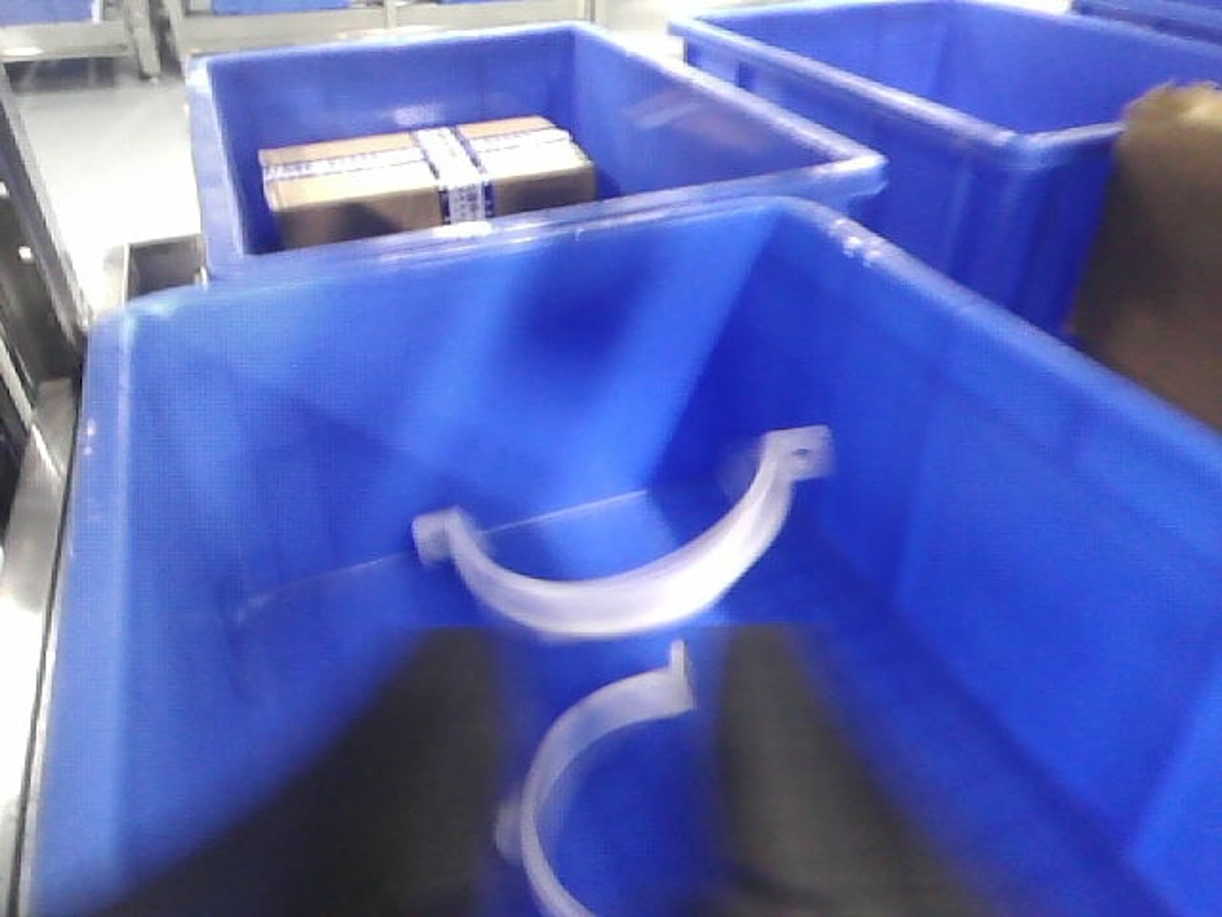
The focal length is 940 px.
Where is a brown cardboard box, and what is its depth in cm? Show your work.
Pixel: (413, 180)
Opposite edges: (267, 200), (585, 155)
Apparent span = √((585 - 267)² + (200 - 155)²) = 321 px
Physical span ≈ 25.5 cm
Distance = focal length · physical span / apparent span = 940 · 25.5 / 321 = 74.7 cm
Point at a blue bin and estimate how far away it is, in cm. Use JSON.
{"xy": [995, 142], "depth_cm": 58.9}
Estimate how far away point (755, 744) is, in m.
0.09
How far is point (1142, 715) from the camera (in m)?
0.33
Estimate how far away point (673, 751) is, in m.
0.40
